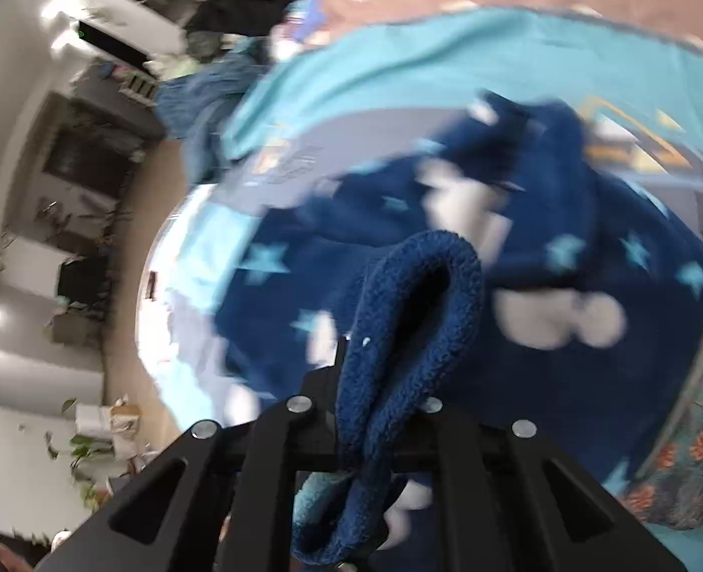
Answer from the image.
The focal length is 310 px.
I want the one farther from the camera, point column 536, row 38 or point column 180, row 213.
Answer: point column 180, row 213
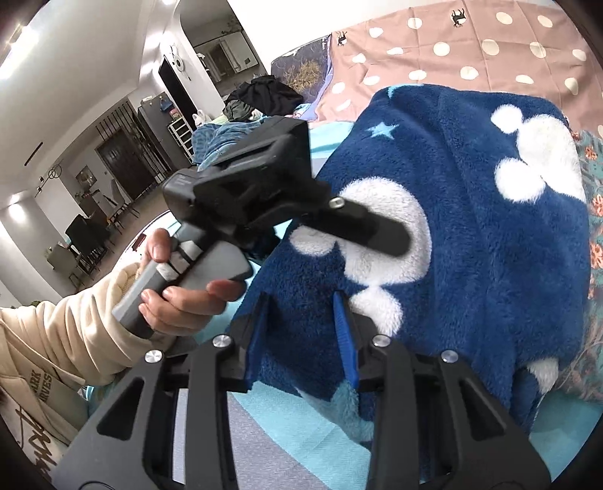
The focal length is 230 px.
I want the one farther from the camera, point column 462, row 371 or point column 248, row 414.
Answer: point column 248, row 414
